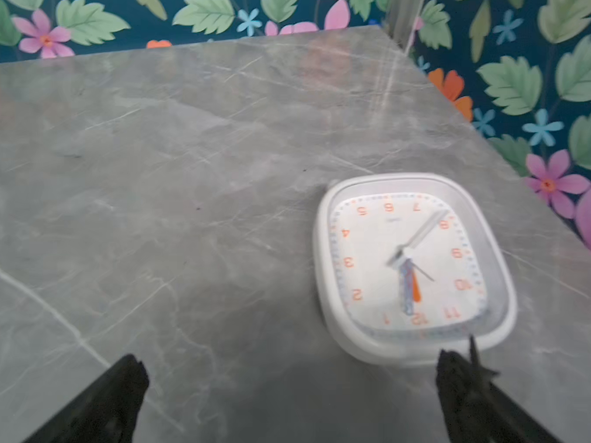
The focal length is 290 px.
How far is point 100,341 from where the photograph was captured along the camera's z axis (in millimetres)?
161

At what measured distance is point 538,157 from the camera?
0.288m

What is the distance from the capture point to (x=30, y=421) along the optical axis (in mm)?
141

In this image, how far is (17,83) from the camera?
0.297 meters

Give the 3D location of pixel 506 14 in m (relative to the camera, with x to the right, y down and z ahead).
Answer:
(0.210, -0.195, 0.288)

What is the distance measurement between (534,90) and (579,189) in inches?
3.72

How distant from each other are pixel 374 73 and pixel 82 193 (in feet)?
1.001

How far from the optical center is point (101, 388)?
75 mm

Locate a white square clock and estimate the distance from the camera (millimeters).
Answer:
[414, 260], 156 millimeters

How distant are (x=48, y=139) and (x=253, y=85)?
0.645 feet

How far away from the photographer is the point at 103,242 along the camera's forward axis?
19.5 centimetres

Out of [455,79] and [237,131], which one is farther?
[455,79]

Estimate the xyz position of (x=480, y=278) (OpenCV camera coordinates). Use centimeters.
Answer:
(9.3, 2.6, 15.3)

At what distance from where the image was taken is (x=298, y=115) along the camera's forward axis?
27.9 cm

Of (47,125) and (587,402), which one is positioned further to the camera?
(47,125)

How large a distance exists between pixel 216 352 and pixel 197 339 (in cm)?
1.3

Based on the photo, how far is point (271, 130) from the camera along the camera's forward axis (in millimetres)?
265
